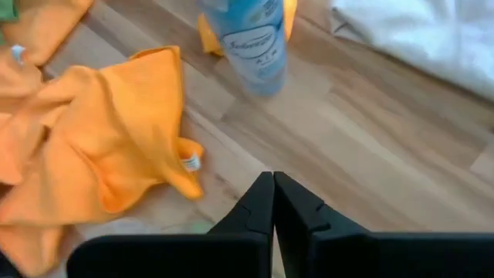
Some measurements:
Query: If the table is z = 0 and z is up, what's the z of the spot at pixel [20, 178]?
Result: Roughly 0.016 m
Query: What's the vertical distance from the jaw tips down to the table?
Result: Roughly 0.190 m
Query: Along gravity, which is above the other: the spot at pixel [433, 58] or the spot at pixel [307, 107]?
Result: The spot at pixel [433, 58]
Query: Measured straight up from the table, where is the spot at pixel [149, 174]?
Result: Roughly 0.016 m
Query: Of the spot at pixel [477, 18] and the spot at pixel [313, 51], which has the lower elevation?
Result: The spot at pixel [313, 51]
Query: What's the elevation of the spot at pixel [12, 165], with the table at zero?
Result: Roughly 0.023 m
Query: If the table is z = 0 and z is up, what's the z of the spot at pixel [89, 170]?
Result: Roughly 0.019 m
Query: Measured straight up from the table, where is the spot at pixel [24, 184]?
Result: Roughly 0.020 m
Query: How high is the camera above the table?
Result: Roughly 0.301 m
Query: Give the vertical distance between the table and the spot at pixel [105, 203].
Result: Roughly 0.022 m
